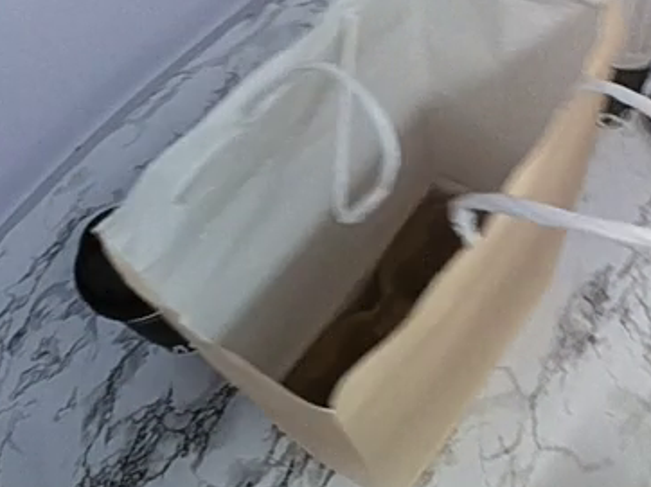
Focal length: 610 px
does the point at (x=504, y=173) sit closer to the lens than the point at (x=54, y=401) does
Yes.
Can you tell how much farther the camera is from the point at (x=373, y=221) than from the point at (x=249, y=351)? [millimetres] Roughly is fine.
Around 61 mm deeper.
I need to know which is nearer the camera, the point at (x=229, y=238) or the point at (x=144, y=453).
The point at (x=229, y=238) is nearer.
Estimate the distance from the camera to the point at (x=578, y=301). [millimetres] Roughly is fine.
Roughly 437 mm from the viewpoint.
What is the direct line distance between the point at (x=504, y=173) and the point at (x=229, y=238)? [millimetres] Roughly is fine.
Around 206 mm, point to point.
